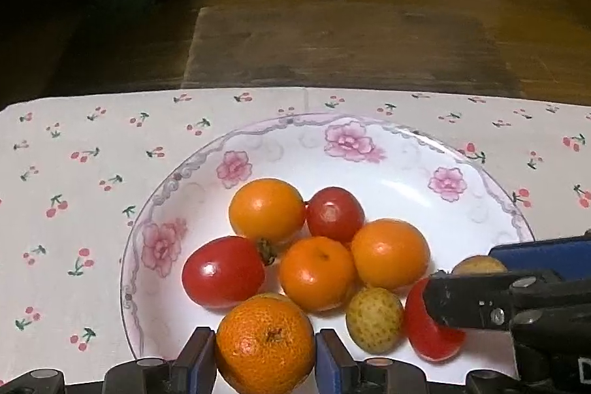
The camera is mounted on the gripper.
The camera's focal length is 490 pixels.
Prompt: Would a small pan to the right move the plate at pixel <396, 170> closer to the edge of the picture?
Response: no

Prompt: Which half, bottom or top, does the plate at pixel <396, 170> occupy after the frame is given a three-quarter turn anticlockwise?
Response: bottom

